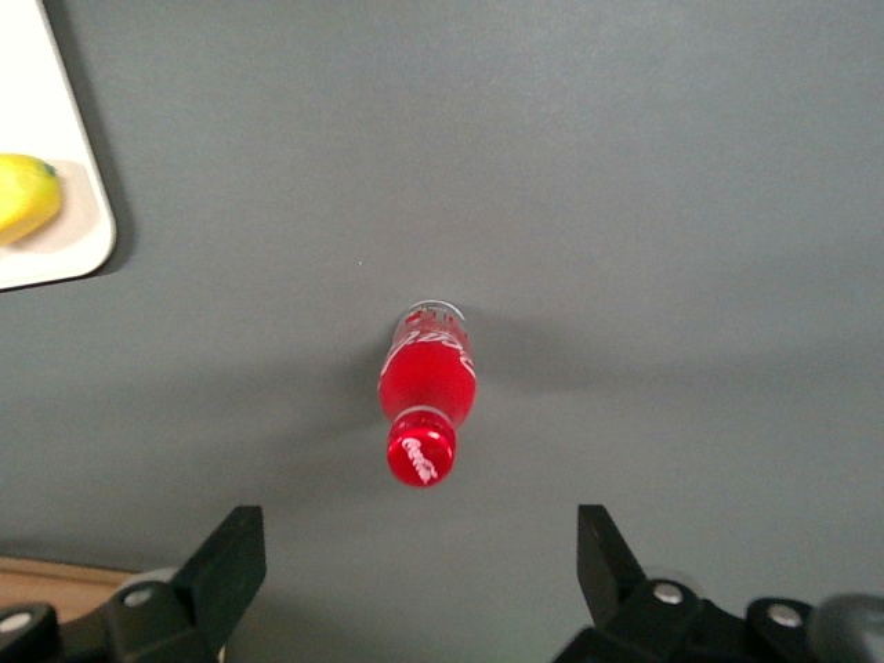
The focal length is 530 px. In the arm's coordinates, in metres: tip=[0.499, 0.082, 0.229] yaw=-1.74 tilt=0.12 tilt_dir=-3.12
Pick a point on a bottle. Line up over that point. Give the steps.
Bottle: pixel (428, 373)
Spot straight below the gripper: (419, 445)
Gap right in the image: about 0.003 m
Gap up in the image: about 0.010 m
Image right, in the arm's axes = (cos(yaw), sin(yaw)) = (cos(-1.74), sin(-1.74)) = (-0.168, -0.986)
Image up, in the arm's axes = (-sin(yaw), cos(yaw)) = (0.986, -0.168)
Move = gap right * image right + gap up * image up = 0.003 * (-0.168, -0.986) + 0.010 * (0.986, -0.168) = (0.009, -0.005) m
Goal = tip + move = (0.499, 0.082) + (0.009, -0.005) = (0.508, 0.077) m
Length of the move = sqrt(0.009^2 + (-0.005)^2) = 0.010 m
Already lined up (within 0.02 m)? 0.010 < 0.02, so yes
